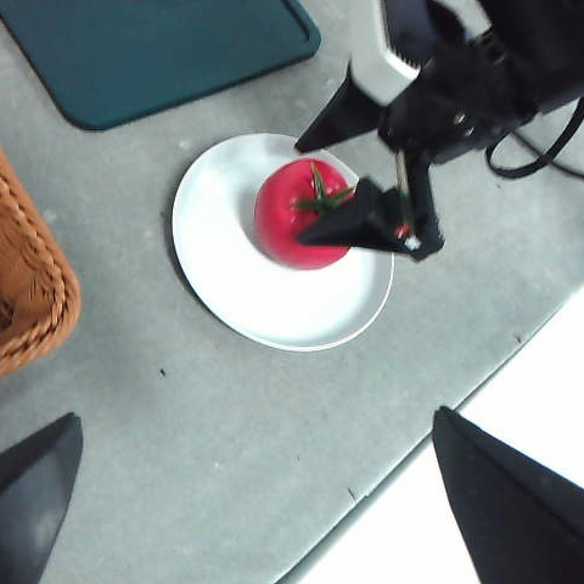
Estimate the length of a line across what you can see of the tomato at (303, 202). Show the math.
Actual size ≈ 8.3 cm
Opposite edges: (299, 268), (306, 159)
Size in pixels = √((306 - 299)² + (268 - 159)²) = 109 px
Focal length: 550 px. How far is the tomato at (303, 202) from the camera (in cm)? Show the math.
Depth = focal length × actual size / size in pixels = 550 × 8.3 / 109 = 41.9 cm
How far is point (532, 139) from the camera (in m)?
0.61
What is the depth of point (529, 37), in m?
0.28
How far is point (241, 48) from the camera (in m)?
0.51
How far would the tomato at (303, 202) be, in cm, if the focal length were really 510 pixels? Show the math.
Depth = focal length × actual size / size in pixels = 510 × 8.3 / 109 = 38.8 cm
